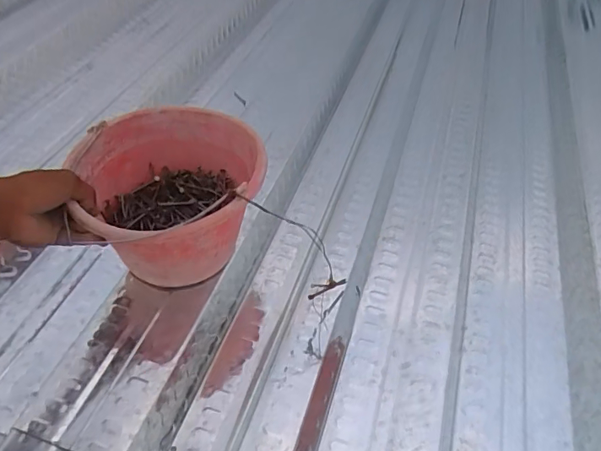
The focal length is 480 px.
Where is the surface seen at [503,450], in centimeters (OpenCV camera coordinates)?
(24.4, 27.1, 57.2)

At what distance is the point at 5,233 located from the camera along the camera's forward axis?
18.06 inches

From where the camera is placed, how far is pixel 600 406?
0.59m

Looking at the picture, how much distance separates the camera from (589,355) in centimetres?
63.6

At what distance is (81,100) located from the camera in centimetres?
98.5

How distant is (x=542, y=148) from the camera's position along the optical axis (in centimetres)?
101.2

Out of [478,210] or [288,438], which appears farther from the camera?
[478,210]

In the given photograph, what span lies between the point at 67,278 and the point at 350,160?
561 millimetres

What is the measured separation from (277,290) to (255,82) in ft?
1.97

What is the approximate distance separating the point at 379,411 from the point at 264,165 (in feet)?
1.05

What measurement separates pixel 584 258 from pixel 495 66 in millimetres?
659

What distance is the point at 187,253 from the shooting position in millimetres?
577

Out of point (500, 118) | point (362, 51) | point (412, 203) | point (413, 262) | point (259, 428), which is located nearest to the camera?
point (259, 428)

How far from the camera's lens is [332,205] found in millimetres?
854

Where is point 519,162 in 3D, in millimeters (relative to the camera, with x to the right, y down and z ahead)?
(448, -129, 973)

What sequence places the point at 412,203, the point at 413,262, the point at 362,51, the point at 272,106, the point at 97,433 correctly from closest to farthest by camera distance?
1. the point at 97,433
2. the point at 413,262
3. the point at 412,203
4. the point at 272,106
5. the point at 362,51

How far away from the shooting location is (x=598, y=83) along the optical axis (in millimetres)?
1306

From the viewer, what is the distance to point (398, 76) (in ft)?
3.94

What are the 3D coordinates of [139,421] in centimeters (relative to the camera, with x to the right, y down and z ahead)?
(-18.0, 21.8, 53.1)

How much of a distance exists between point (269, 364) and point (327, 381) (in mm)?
80

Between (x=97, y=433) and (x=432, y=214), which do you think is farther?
(x=432, y=214)

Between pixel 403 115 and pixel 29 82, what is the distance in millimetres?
825

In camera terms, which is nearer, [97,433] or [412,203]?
[97,433]
